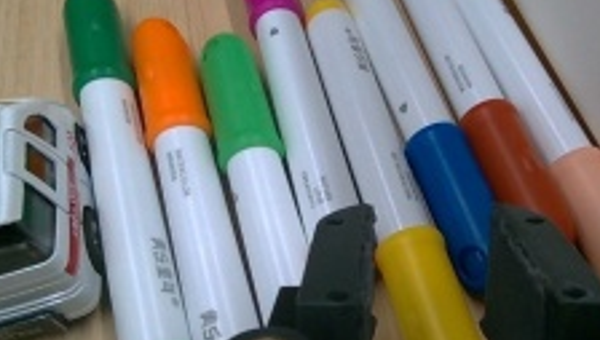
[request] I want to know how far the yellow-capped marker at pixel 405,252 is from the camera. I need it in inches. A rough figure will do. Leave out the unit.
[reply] 5
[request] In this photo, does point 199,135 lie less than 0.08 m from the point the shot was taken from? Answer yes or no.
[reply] no
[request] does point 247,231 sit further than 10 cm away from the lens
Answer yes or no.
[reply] yes
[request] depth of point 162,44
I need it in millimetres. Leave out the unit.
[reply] 177
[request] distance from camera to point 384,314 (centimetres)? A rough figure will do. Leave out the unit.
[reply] 14
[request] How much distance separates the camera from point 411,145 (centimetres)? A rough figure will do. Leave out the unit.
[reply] 15
